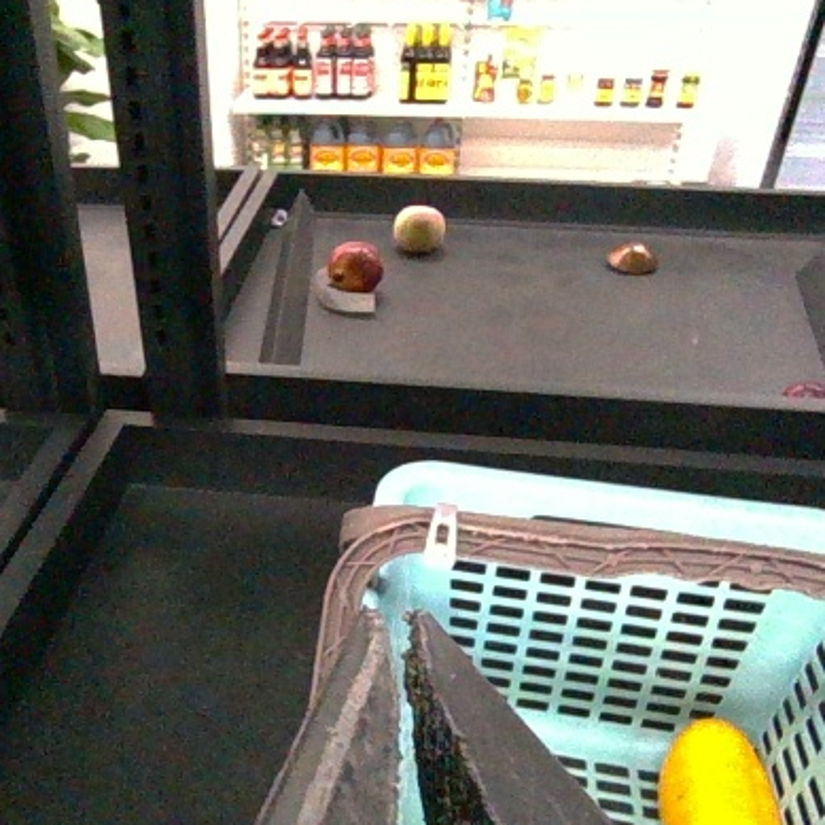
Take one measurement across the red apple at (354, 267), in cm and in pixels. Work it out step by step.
True span ≈ 7.8 cm
Endpoints: (327, 267), (382, 267)
Span in pixels = 382 - 327 = 55 px
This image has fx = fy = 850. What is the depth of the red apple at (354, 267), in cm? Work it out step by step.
Depth = focal length · true span / span in pixels = 850 · 7.8 / 55 = 120.5 cm
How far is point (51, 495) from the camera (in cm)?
73.7
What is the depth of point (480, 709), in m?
0.077
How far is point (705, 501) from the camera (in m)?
0.490
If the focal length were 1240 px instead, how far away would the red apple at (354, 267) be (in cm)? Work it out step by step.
Depth = focal length · true span / span in pixels = 1240 · 7.8 / 55 = 175.9 cm
